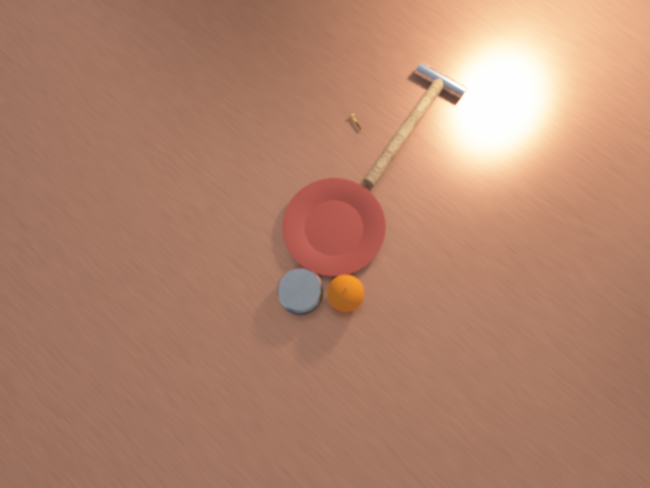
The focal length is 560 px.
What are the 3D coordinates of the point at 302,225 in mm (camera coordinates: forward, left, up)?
(1079, 44, 36)

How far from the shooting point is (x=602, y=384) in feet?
3.223

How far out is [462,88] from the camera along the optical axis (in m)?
1.129

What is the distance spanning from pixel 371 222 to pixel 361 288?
0.145 meters

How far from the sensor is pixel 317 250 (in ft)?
3.495

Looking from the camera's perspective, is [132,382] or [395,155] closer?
[132,382]

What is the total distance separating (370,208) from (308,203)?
0.397 ft

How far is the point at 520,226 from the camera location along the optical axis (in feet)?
3.511

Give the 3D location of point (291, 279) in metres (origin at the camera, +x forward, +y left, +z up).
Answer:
(1.019, 0.060, -0.064)

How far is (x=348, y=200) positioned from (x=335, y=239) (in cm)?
8.2

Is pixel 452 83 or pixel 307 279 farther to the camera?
pixel 452 83

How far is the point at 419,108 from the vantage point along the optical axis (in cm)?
112.1

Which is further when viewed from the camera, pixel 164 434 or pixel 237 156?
pixel 237 156

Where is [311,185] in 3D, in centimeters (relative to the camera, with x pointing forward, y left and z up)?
(109.2, 2.7, 11.5)

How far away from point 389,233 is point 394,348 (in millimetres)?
219

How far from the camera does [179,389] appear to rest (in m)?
1.004

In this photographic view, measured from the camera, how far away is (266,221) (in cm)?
109.0

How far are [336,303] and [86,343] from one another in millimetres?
472

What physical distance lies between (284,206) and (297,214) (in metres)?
0.034

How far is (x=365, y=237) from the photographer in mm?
1067

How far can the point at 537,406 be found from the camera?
97.6 centimetres
